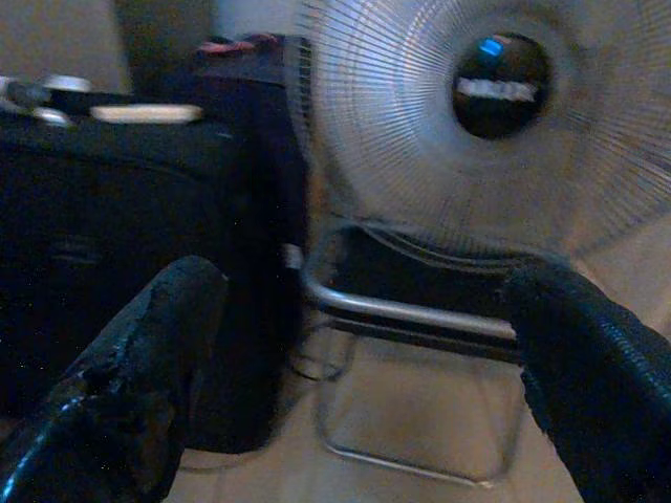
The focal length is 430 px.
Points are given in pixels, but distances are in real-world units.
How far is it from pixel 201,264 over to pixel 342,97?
Estimated: 417mm.
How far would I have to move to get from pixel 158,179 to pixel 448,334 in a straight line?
They're about 384mm apart.
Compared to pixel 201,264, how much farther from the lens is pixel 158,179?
I'd say 375mm.
